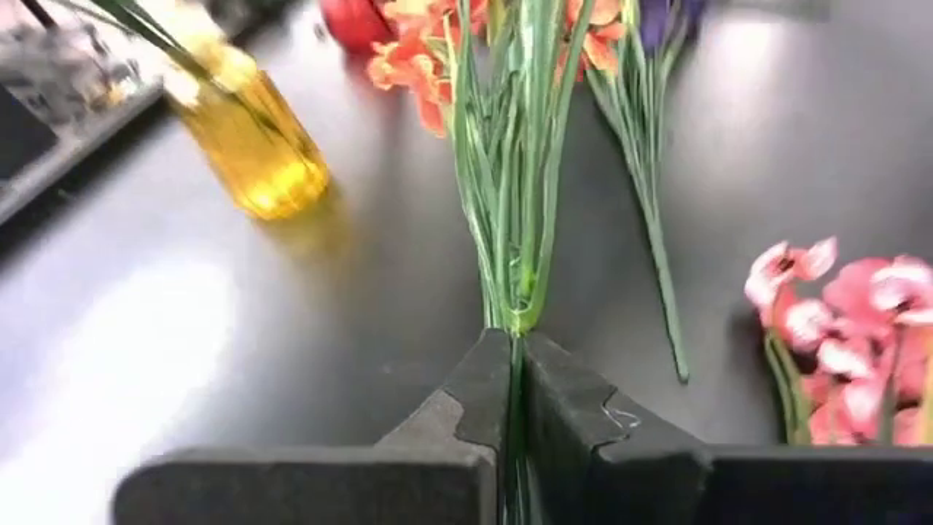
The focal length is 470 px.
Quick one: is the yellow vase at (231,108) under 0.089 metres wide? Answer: Yes
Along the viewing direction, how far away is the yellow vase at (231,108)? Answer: About 0.265 metres
